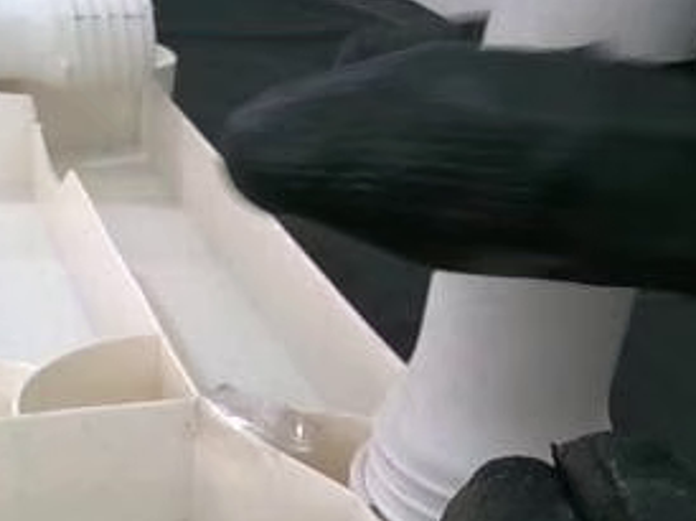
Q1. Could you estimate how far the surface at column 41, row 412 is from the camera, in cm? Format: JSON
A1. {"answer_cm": 20.0}

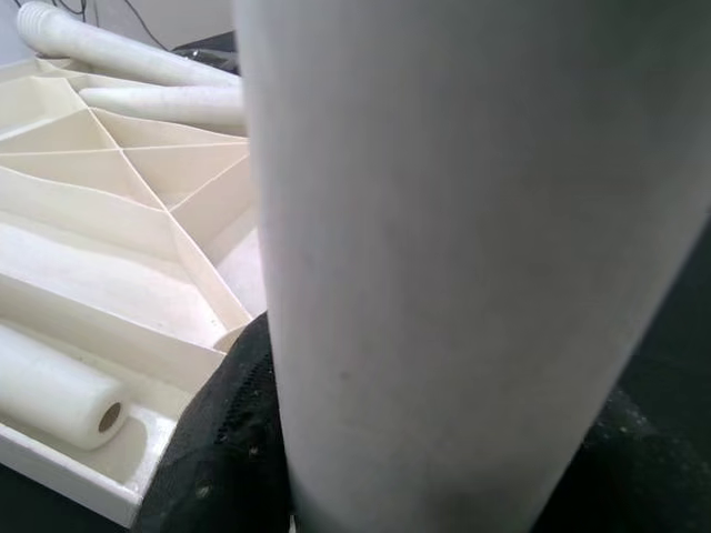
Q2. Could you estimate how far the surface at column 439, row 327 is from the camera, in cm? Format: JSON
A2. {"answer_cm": 5.1}

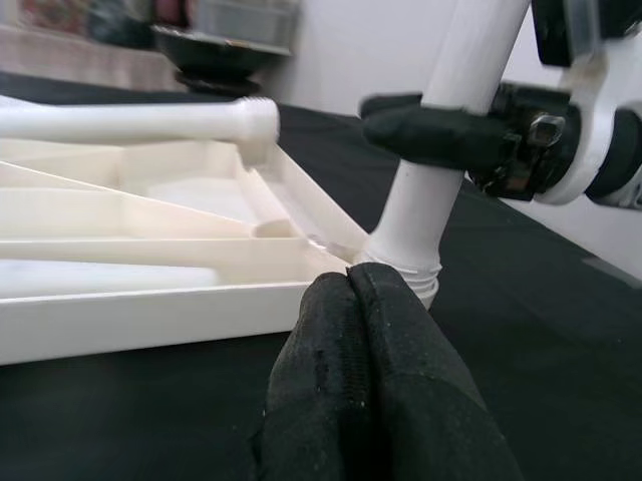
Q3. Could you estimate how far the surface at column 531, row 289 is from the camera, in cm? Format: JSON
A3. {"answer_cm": 36.5}

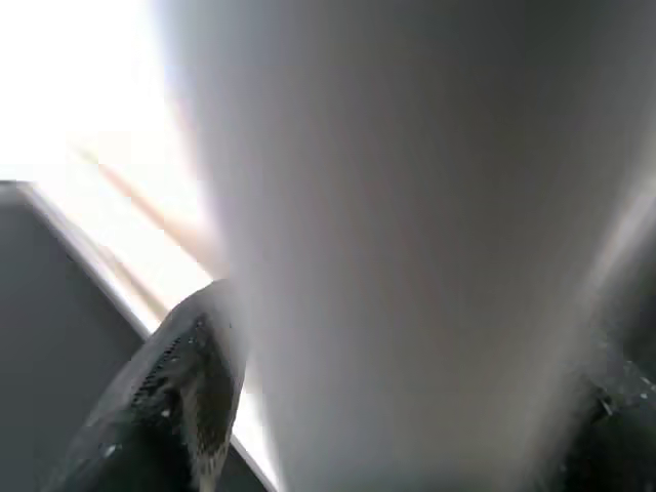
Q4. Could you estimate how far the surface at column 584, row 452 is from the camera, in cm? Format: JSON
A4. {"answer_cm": 6.4}

